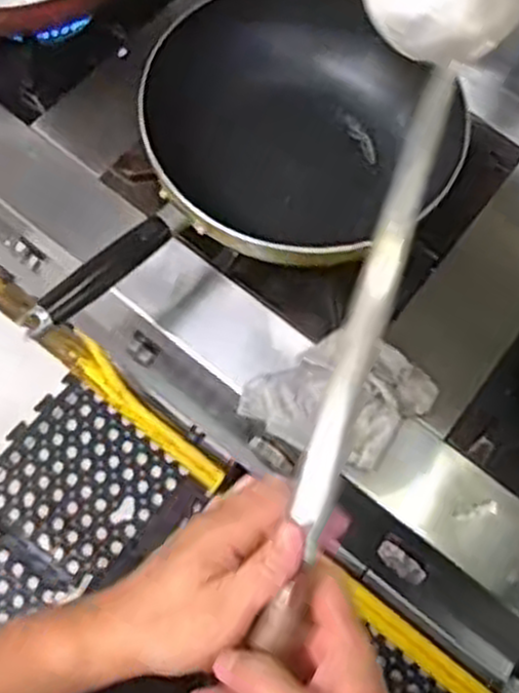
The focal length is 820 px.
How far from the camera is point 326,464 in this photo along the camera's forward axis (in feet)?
1.45

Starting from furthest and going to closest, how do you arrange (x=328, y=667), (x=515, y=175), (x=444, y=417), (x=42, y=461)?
(x=42, y=461), (x=515, y=175), (x=444, y=417), (x=328, y=667)

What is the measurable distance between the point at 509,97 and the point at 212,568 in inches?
31.26

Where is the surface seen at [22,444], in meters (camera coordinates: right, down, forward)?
(-0.434, 0.177, 1.513)

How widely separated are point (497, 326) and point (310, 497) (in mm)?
380

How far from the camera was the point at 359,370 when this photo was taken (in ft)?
1.45

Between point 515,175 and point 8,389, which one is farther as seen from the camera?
point 8,389

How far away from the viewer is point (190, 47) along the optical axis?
72.6cm

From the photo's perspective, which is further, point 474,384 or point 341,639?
point 474,384

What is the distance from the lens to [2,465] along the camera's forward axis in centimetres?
149.4

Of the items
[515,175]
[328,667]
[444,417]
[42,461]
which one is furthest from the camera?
[42,461]

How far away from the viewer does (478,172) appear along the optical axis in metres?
0.80

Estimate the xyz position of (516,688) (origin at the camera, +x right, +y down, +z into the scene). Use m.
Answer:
(0.164, 0.217, 0.540)

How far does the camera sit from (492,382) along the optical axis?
745 millimetres

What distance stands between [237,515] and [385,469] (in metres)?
0.28

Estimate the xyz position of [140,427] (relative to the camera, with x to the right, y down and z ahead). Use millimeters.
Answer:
(-219, 147, 1515)

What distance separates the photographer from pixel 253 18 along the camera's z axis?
0.74 meters

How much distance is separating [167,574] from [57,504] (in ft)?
3.62

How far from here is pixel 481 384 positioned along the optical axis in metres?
0.73

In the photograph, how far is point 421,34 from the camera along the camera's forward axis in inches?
19.78

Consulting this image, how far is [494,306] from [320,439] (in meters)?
0.37

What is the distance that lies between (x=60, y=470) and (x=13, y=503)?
95mm

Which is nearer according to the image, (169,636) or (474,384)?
(169,636)
